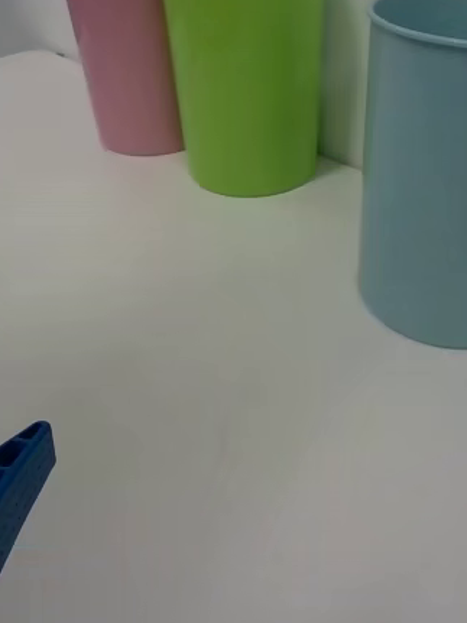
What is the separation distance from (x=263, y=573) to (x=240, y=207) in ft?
1.238

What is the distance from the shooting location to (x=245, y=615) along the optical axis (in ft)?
0.962

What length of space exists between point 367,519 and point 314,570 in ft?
0.140

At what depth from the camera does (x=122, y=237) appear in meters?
0.560

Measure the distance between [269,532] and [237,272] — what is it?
0.242 meters

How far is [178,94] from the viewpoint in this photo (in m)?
0.581

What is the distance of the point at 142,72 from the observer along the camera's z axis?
2.034ft

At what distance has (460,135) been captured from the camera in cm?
31.4

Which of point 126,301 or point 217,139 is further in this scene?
point 217,139

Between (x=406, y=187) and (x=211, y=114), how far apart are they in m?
0.267

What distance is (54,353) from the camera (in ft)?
1.454

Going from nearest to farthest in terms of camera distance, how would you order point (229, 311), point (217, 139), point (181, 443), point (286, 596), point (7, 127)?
point (286, 596) < point (181, 443) < point (229, 311) < point (217, 139) < point (7, 127)

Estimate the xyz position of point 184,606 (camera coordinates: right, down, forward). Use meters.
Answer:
(-0.025, 0.149, 0.299)

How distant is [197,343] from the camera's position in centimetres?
44.2

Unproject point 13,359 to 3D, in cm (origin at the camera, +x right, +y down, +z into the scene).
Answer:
(-16.6, 3.5, 44.2)

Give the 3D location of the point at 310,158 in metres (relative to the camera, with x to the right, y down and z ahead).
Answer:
(0.085, -0.170, 0.615)

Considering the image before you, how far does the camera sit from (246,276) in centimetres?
50.2

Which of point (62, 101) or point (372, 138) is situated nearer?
point (372, 138)

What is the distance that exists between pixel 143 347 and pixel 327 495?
180 millimetres

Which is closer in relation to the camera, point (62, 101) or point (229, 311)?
point (229, 311)

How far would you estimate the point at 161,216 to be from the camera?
1.920ft

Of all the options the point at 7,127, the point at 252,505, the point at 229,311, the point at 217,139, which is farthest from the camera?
the point at 7,127

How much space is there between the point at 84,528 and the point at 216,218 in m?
0.333
